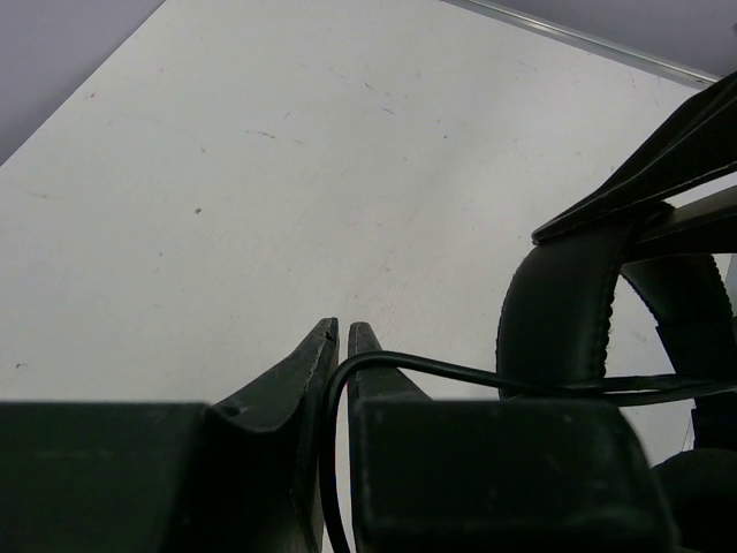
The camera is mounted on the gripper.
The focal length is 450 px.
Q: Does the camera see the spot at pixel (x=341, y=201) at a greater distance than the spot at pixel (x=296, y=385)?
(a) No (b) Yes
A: b
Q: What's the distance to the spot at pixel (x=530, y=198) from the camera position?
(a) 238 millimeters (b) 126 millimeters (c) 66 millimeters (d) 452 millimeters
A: d
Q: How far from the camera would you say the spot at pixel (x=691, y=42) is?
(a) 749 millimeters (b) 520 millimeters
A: b
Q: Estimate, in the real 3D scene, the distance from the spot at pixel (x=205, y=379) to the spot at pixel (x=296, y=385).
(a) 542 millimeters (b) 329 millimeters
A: b
